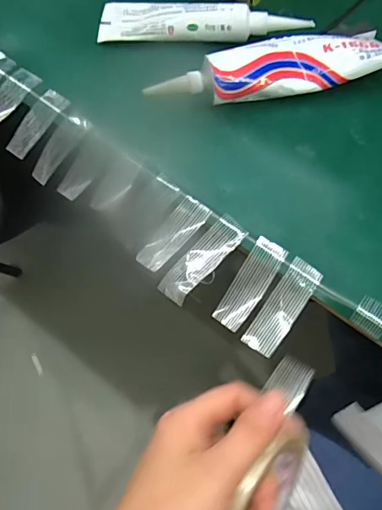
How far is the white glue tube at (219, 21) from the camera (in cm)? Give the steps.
Edges: (99, 22), (315, 22)
Real size ≈ 15.9 cm
Size in pixels = 315 − 99 = 216 px
Focal length ≈ 440 px
Distance = focal length × real size / size in pixels = 440 × 15.9 / 216 = 32.4 cm
